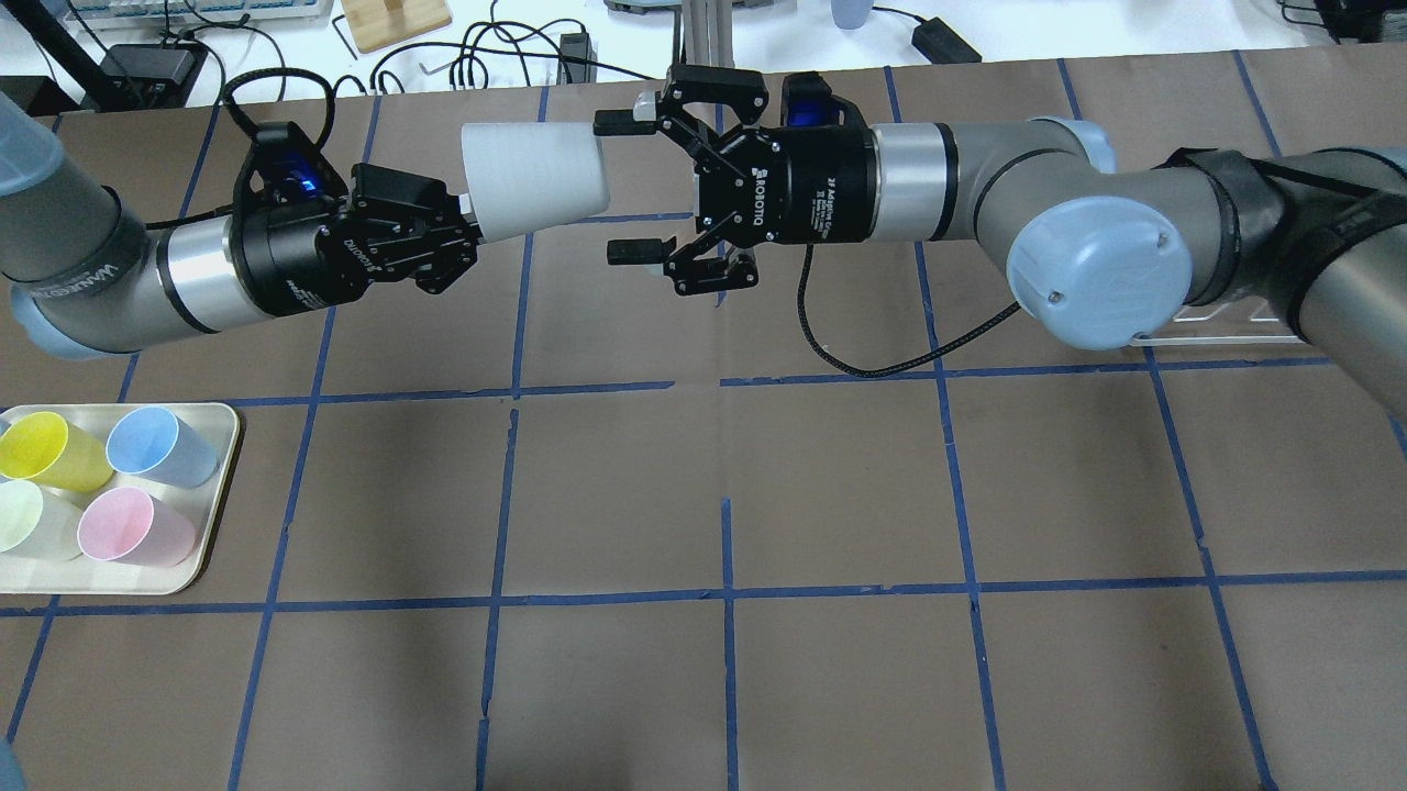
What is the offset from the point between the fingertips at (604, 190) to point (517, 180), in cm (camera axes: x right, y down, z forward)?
-5.1, 0.0, -2.2
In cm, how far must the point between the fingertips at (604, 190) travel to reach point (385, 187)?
13.9
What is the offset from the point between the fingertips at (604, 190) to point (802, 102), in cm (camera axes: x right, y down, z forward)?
13.4, -7.0, 3.3
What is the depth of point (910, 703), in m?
0.736
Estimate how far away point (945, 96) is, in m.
1.041
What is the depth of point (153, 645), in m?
0.795
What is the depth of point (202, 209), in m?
1.036
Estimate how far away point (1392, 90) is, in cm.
100.0
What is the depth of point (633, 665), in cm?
76.2
